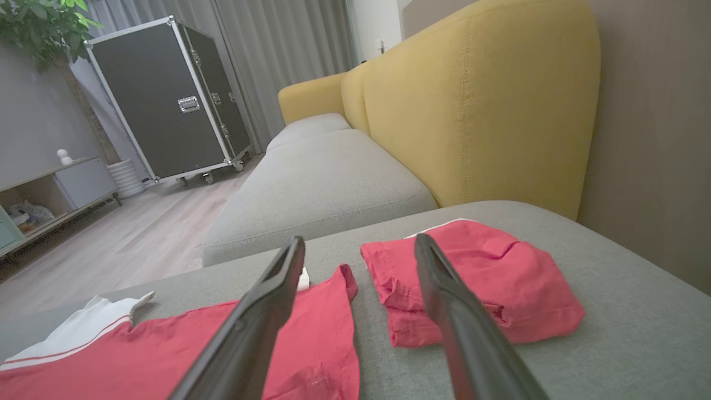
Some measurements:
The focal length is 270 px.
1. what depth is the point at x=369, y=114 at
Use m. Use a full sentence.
The camera sees the point at x=369, y=114 at a depth of 1.43 m.
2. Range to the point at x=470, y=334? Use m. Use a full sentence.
Looking through the camera, the point at x=470, y=334 is about 0.06 m away.
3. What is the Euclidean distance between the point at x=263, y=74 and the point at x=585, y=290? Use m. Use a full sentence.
Between the point at x=263, y=74 and the point at x=585, y=290, the distance is 3.61 m.
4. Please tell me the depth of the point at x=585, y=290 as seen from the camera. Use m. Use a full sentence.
In camera coordinates, the point at x=585, y=290 has a depth of 0.25 m.
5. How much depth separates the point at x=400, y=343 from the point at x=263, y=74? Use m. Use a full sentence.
The extra depth of the point at x=263, y=74 over the point at x=400, y=343 is 2.91 m.
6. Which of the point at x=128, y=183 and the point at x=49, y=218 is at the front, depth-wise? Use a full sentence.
For the point at x=128, y=183 versus the point at x=49, y=218, closer to the camera is the point at x=49, y=218.
